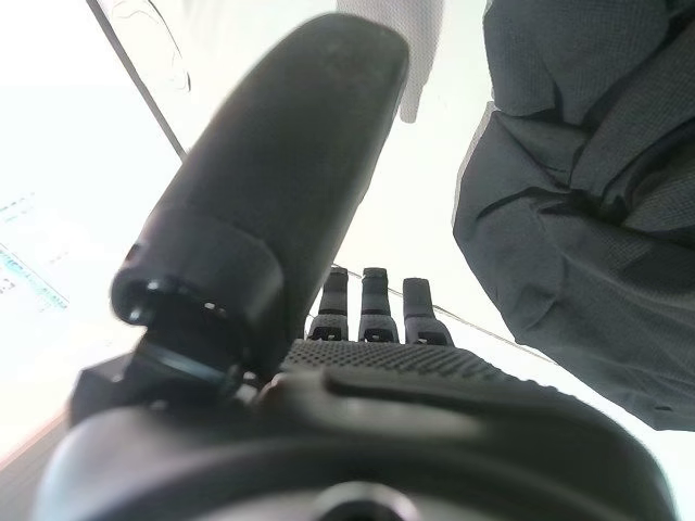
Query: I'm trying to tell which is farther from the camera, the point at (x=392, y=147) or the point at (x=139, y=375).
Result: The point at (x=392, y=147)
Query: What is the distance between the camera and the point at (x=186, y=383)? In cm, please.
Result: 5.5 cm
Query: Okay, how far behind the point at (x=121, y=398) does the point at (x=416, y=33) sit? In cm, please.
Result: 25.9 cm
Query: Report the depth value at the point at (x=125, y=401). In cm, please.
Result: 5.7 cm
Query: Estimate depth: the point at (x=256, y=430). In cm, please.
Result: 5.1 cm
